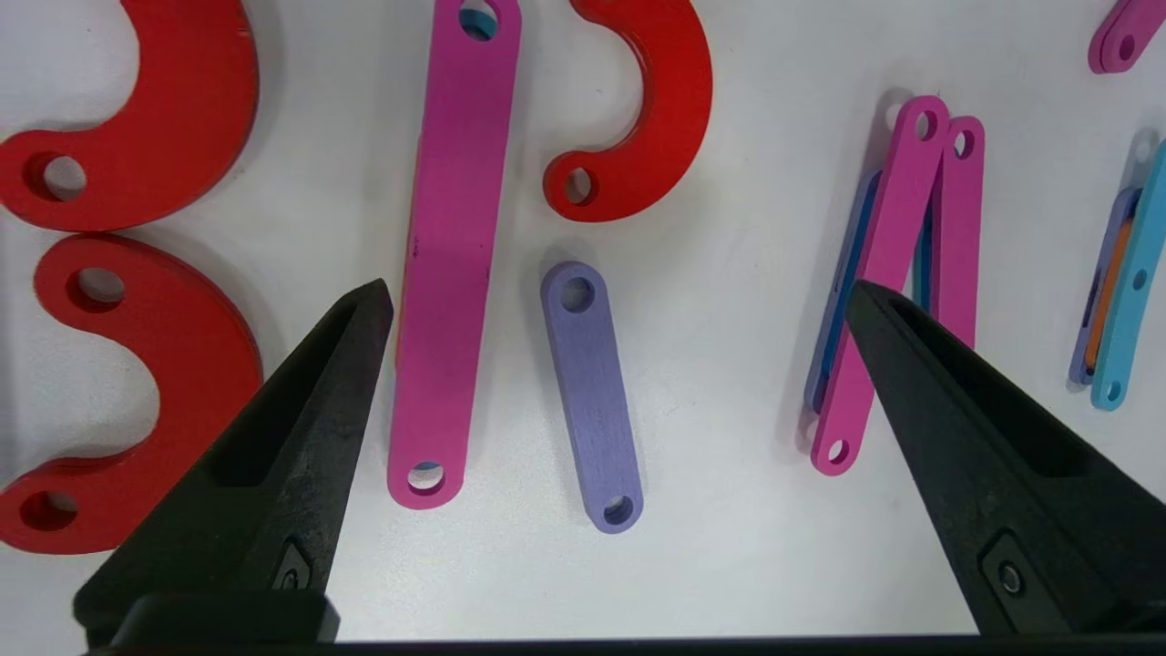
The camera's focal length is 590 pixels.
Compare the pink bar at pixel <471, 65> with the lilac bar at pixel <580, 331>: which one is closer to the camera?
the pink bar

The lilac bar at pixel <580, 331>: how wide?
~0.018m

